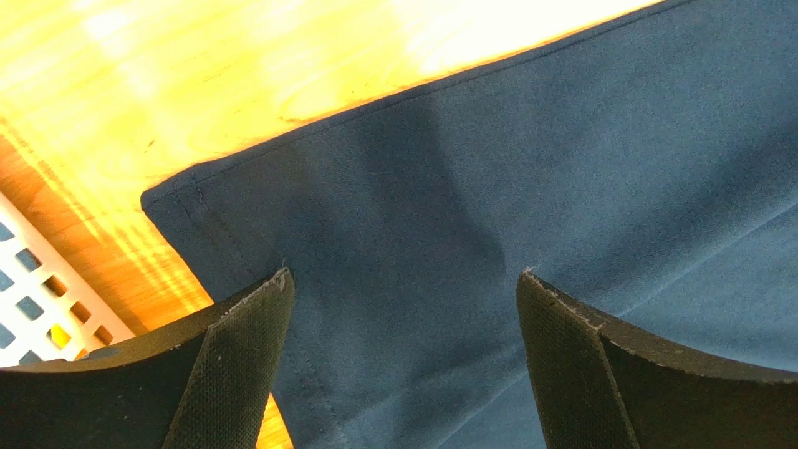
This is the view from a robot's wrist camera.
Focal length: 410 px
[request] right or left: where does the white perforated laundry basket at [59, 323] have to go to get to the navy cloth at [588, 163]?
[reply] right
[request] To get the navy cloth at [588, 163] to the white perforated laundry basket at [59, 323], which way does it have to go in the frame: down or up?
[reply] down
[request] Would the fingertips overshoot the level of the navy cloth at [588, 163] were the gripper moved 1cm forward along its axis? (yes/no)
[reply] No.
